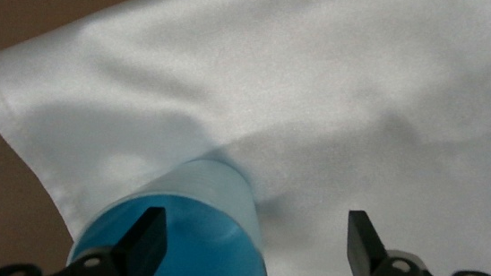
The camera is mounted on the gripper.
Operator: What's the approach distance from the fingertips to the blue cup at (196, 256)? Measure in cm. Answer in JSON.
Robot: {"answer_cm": 3.6}
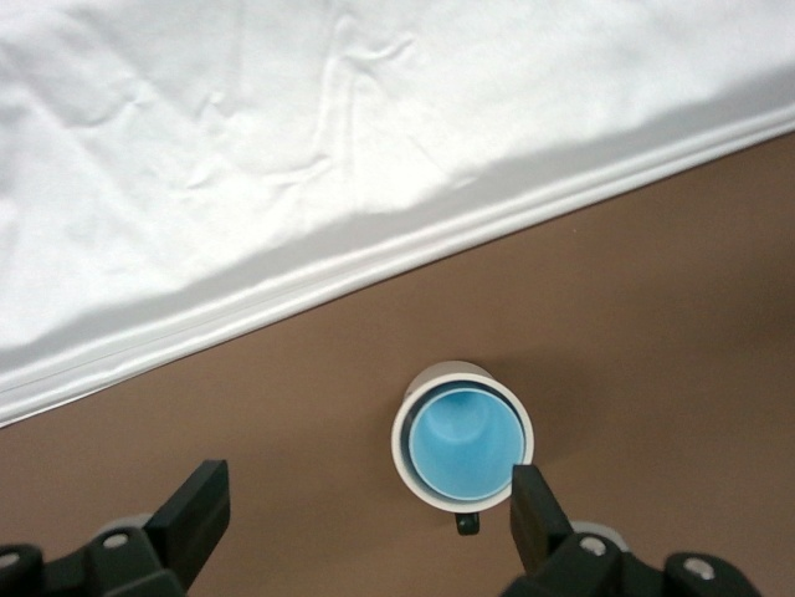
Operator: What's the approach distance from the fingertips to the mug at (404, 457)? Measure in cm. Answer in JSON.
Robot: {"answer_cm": 15.5}
